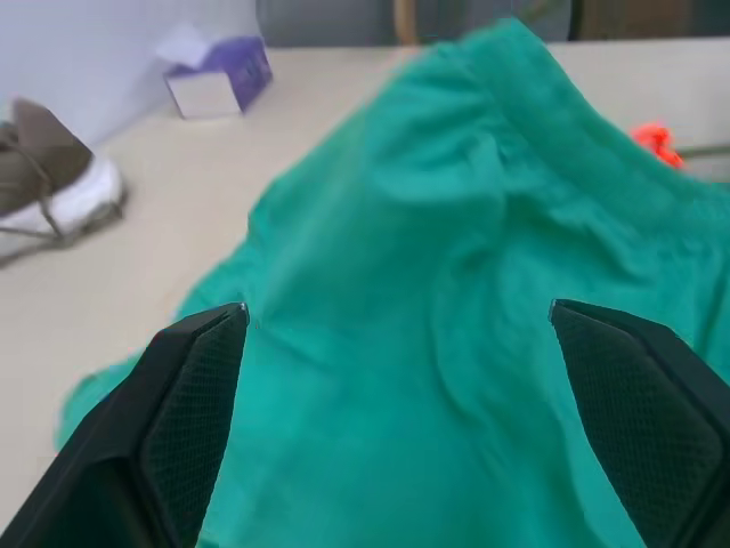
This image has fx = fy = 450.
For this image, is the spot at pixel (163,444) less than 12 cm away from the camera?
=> yes
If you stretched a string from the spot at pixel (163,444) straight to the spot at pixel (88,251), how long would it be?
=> About 40.7 cm, straight-line.
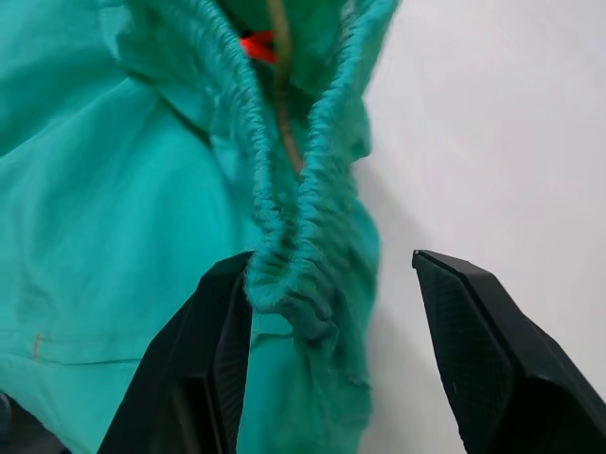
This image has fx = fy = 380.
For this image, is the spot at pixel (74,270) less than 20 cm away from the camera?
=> yes
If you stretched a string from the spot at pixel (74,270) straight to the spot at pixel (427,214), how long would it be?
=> About 17.3 cm, straight-line.
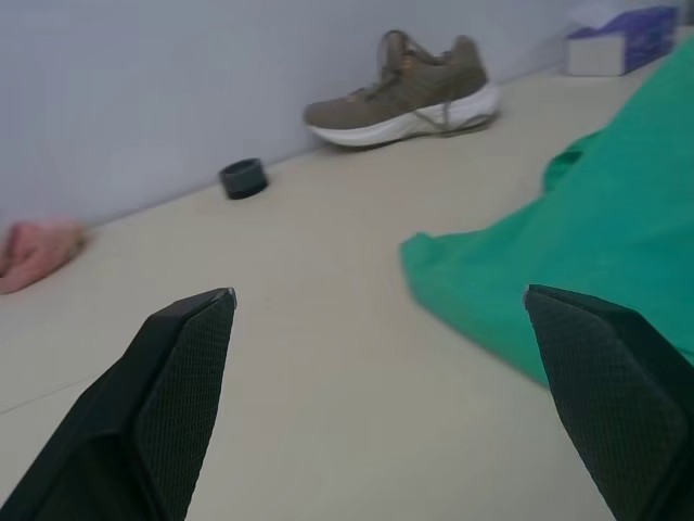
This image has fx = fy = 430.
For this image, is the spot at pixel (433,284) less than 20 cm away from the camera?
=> no
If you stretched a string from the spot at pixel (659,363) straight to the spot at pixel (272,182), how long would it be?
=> About 58.3 cm, straight-line.
